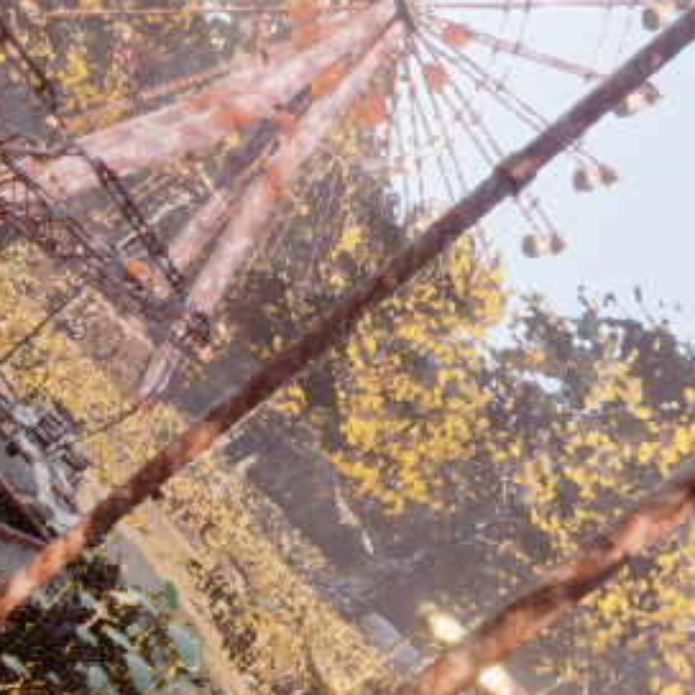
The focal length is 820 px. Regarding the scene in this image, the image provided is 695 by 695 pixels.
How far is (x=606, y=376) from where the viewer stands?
2187 inches

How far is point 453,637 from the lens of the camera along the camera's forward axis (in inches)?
862

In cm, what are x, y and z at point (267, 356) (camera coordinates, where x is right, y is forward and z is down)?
(-421, 4133, 64)

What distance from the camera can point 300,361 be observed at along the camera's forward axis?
15.7ft

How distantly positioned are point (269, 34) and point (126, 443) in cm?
5405

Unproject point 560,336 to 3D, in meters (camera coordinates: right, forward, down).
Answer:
(13.15, 57.60, -0.11)

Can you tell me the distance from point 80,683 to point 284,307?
33.7 meters

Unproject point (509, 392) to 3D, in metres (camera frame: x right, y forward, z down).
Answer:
(10.31, 58.17, 3.51)

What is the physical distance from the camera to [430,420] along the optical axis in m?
42.0

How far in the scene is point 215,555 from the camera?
38.6 m

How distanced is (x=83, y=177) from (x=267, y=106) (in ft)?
37.1

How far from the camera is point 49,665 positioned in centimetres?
940

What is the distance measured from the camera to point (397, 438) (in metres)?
43.5

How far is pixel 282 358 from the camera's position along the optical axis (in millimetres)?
4757

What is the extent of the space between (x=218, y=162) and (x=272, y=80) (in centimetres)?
2927

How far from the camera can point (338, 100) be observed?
51267 mm

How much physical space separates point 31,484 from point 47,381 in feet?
26.0
